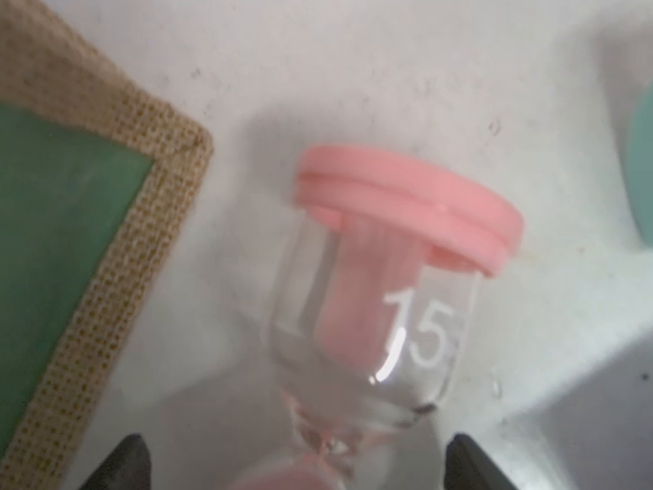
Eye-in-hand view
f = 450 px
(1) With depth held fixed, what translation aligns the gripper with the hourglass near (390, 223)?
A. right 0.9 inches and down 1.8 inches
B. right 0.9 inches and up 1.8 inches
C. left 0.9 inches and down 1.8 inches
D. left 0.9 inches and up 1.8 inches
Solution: B
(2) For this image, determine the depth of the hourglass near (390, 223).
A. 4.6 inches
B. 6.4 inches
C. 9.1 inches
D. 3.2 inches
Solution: D
